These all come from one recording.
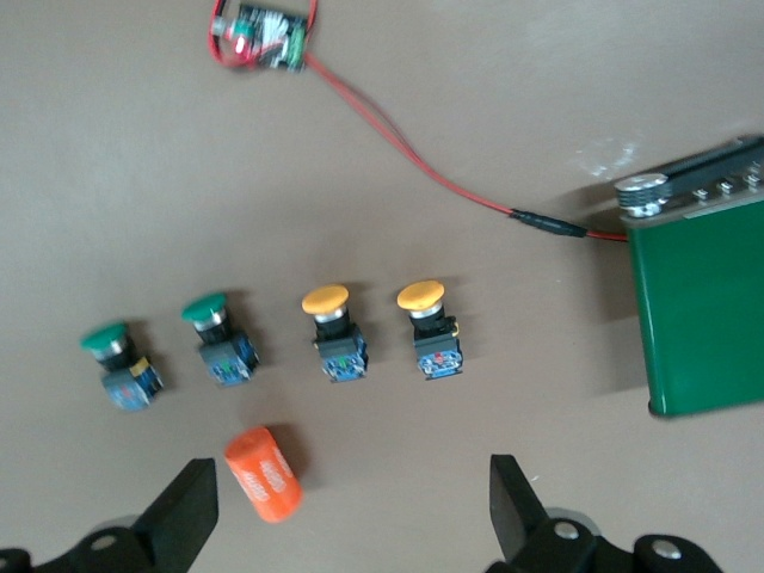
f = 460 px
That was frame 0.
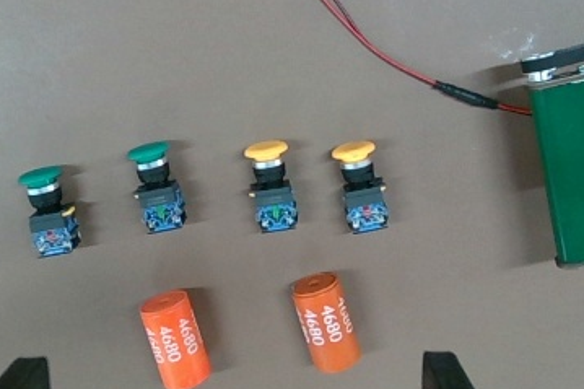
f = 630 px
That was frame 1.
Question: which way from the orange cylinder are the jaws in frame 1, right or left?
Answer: right

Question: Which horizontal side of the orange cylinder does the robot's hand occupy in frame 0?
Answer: right

